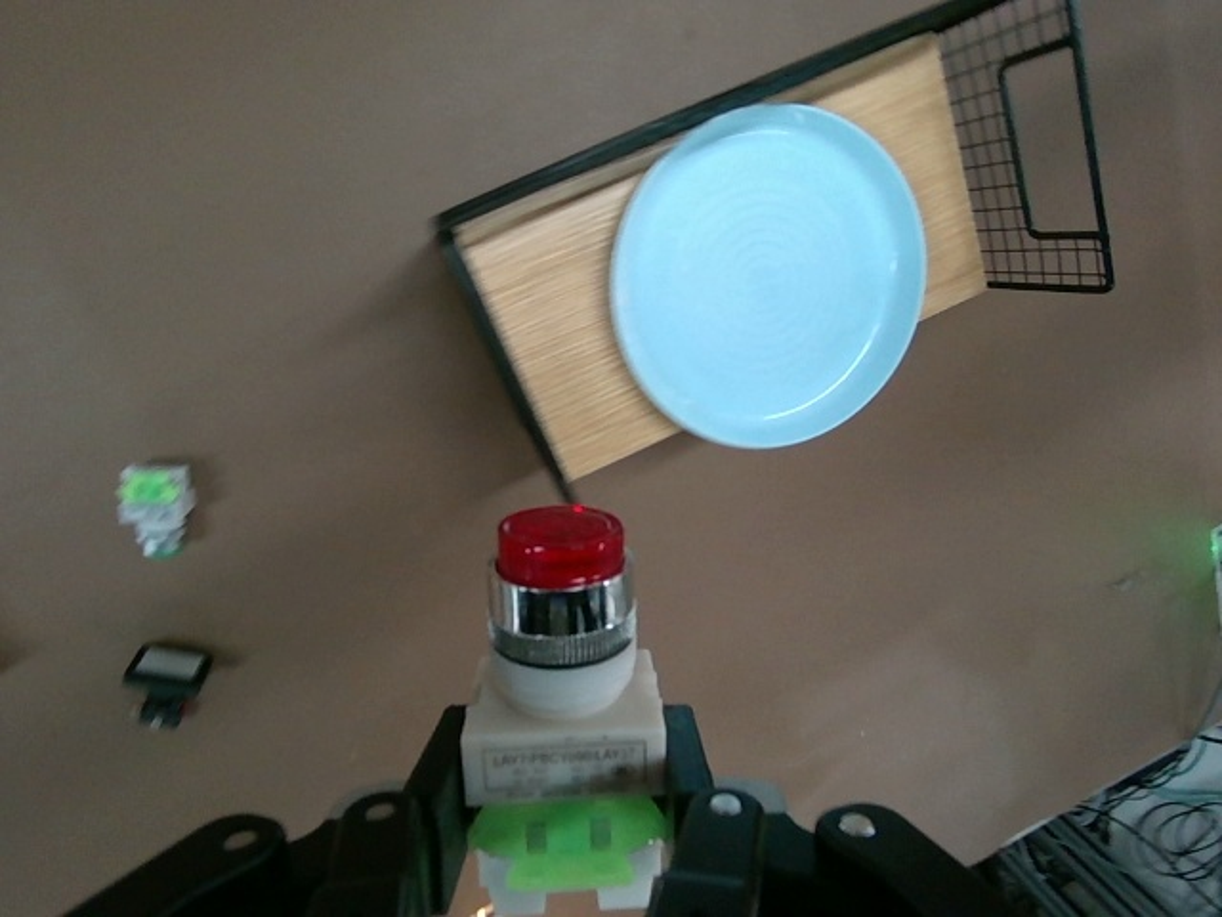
- For the sentence 'the plate near (770,253) is ___ than the red button near (548,545)', which word would give a correct statement, bigger or smaller?
- Bigger
- Is the red button near (548,545) less likely than the plate near (770,253) to fit entirely within the robot hand?
- No
